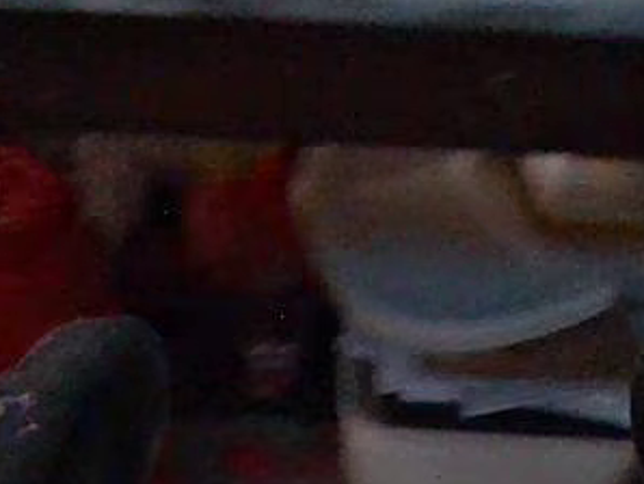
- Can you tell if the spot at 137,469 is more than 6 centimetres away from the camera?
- yes
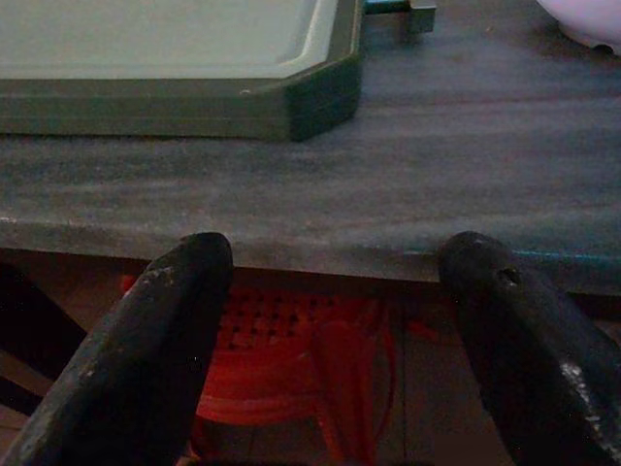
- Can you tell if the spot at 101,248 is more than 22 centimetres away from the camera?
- no
